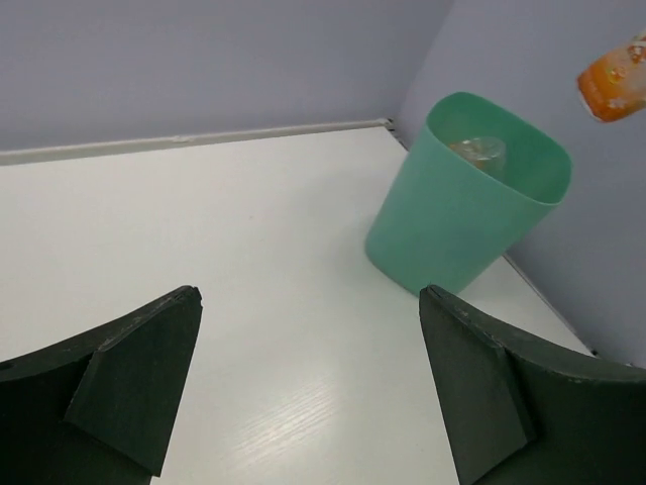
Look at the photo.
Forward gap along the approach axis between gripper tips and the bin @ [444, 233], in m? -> Approximately 0.278 m.
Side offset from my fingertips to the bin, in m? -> About 0.172 m right.
